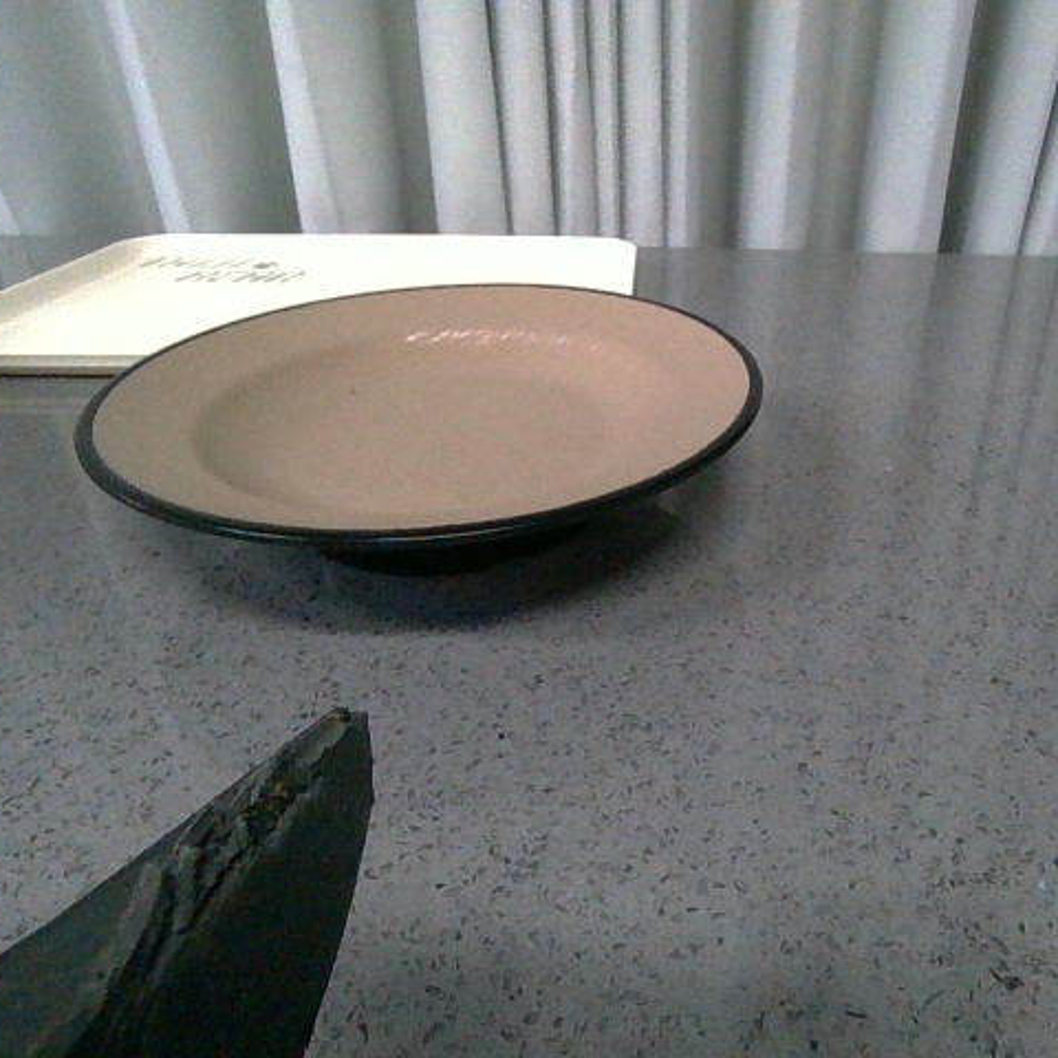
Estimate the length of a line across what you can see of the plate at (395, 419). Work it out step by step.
Physical size ≈ 21.1 cm
Edges: (75, 444), (759, 392)
Size in pixels = √((759 - 75)² + (444 - 392)²) = 686 px
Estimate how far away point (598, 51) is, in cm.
62.7
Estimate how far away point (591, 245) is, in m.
0.658
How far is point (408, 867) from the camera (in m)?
0.187
